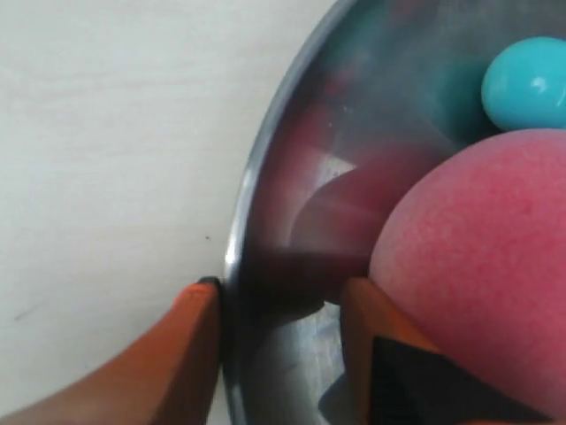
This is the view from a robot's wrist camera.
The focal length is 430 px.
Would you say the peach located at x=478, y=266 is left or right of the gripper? right
